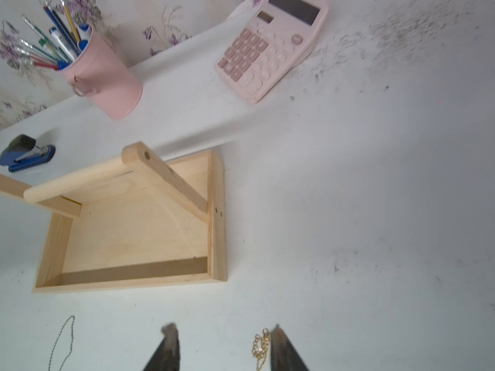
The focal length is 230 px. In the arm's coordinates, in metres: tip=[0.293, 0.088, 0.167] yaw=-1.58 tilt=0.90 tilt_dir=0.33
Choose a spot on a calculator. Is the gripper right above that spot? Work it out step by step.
Calculator: at (270, 46)
Where the gripper would land: (285, 320)
Gap right in the image ≈ 0.012 m (measured in the arm's xy plane; from this camera angle, the point appears left of the landing spot)
Gap up in the image ≈ 0.338 m
Image right, in the arm's axes = (cos(yaw), sin(yaw)) = (cos(-1.58), sin(-1.58)) = (-0.009, -1.000)
Image up, in the arm's axes = (-sin(yaw), cos(yaw)) = (1.000, -0.009)
Move = gap right × image right + gap up × image up = 0.012 × (-0.009, -1.000) + 0.338 × (1.000, -0.009) = (0.338, -0.015) m
Target = tip + move = (0.293, 0.088) + (0.338, -0.015) = (0.631, 0.073) m
Length of the move = √(0.338² + (-0.015)²) = 0.338 m
Lined up (within 0.02 m)? 0.338 ≥ 0.02, so no
